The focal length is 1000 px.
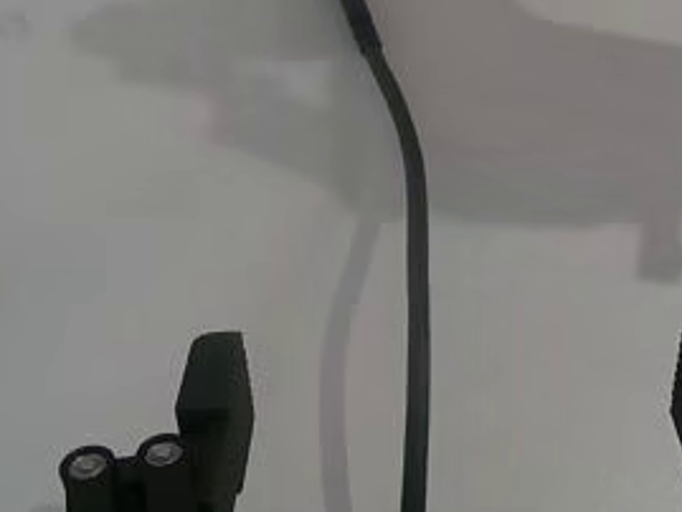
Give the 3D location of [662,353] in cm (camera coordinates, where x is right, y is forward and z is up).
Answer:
(8.0, 24.1, -2.4)

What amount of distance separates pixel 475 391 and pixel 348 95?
9.1cm

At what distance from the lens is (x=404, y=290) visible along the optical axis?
24.6 cm

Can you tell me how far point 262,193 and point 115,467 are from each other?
0.383 feet

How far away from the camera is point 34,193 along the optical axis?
0.25m

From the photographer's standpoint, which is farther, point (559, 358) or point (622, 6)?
point (622, 6)

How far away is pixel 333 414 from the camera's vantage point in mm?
229

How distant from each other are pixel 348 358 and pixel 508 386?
38 mm

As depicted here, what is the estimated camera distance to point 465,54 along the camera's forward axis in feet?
0.93

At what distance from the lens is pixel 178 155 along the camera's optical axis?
26.2 cm

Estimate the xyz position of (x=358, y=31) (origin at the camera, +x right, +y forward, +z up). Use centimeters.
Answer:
(0.5, 28.1, 6.3)

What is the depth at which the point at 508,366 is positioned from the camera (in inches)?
9.32

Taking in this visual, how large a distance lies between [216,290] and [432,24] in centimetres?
10.5

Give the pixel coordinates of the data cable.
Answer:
(419, 267)

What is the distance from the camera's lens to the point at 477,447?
22.6 cm

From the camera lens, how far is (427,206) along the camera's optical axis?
257 millimetres

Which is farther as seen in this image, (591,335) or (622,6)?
(622,6)
